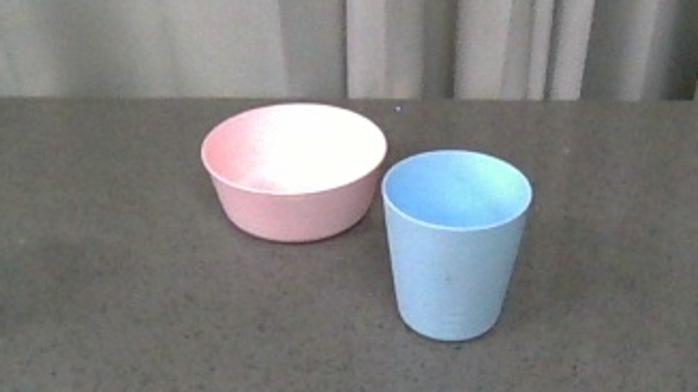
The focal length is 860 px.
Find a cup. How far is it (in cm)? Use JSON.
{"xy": [459, 204], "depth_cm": 48.8}
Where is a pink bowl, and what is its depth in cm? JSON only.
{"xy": [292, 168], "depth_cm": 61.9}
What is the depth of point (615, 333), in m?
0.477
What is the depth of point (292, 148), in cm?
62.0
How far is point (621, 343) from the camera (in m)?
0.470
